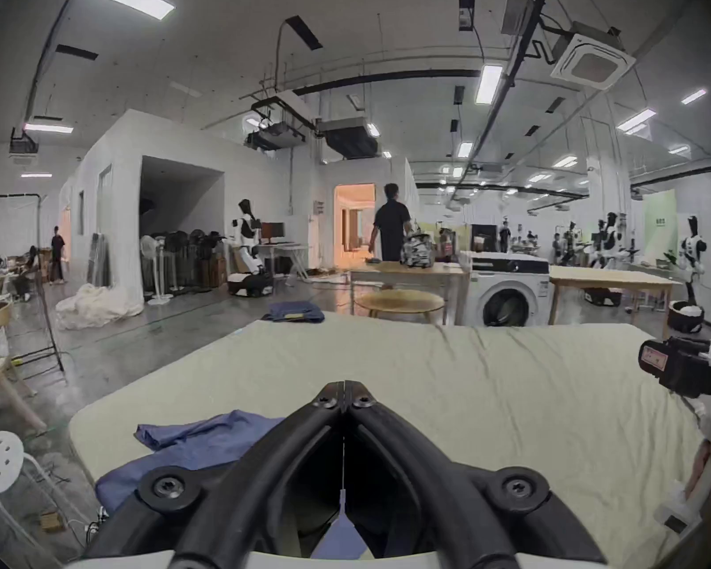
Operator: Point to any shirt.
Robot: (208, 439)
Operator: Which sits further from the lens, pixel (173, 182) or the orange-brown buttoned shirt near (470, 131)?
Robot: Not in this picture
